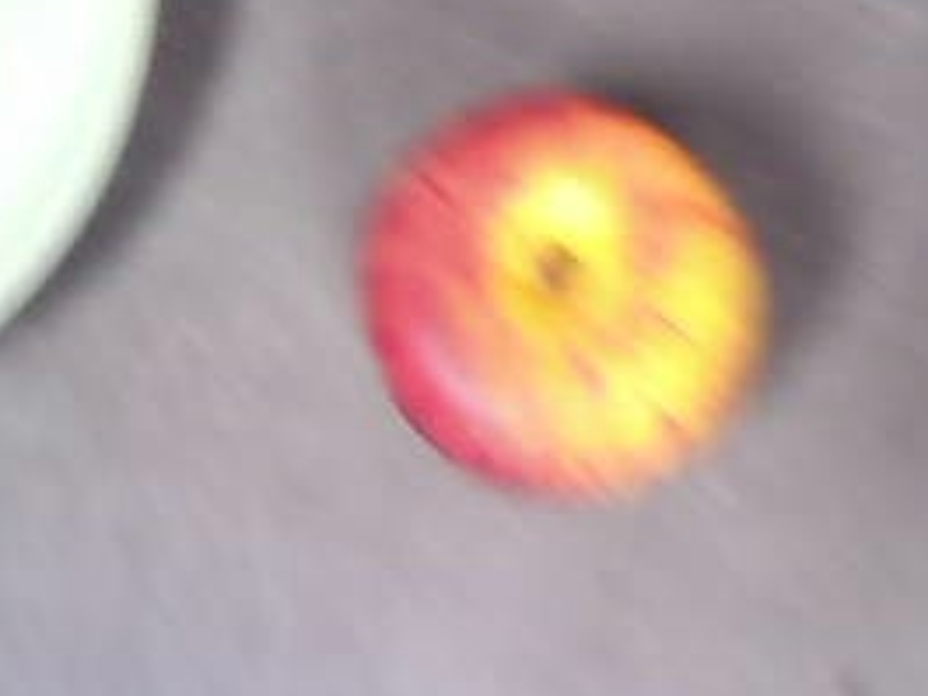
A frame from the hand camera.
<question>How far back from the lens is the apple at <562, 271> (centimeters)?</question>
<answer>26.9 cm</answer>
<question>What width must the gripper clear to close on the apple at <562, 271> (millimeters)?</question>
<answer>72 mm</answer>
